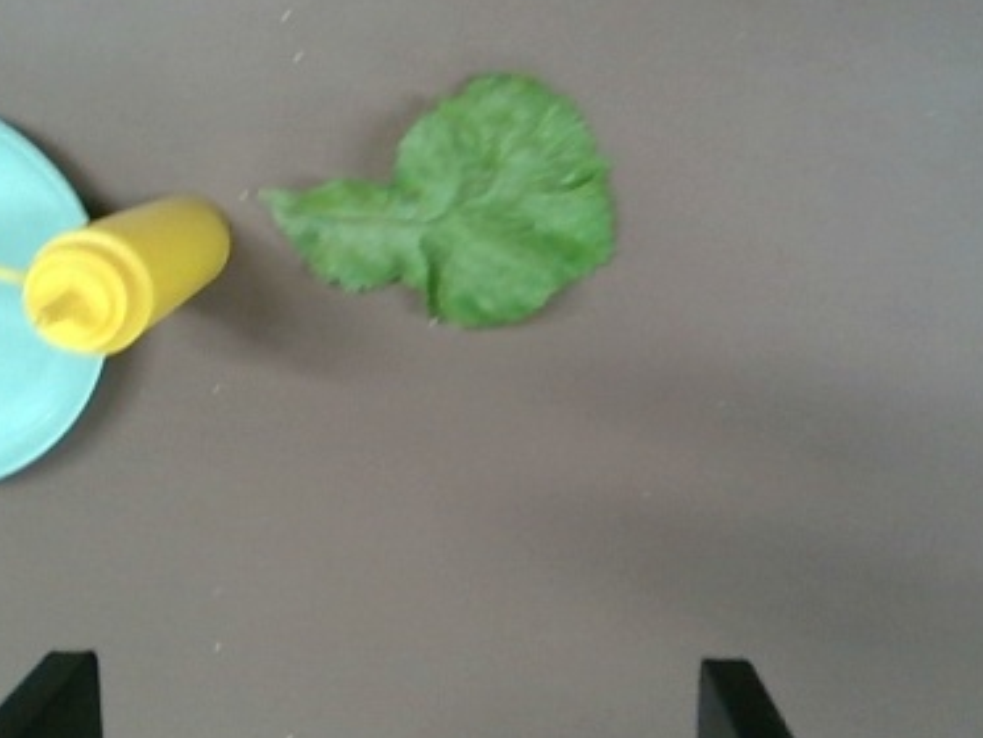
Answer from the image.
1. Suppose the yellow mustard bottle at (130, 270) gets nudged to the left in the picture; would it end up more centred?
No.
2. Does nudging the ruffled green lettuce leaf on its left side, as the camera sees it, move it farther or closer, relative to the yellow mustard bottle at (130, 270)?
Farther.
